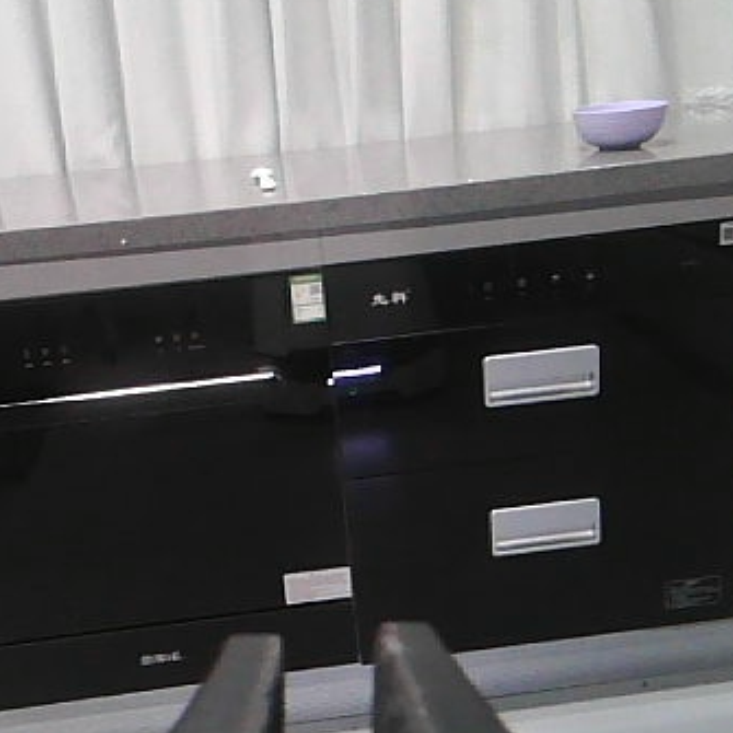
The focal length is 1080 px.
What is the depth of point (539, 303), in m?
1.478
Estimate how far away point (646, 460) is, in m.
1.585
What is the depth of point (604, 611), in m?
1.654
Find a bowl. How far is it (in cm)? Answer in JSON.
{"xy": [620, 123], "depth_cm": 150.5}
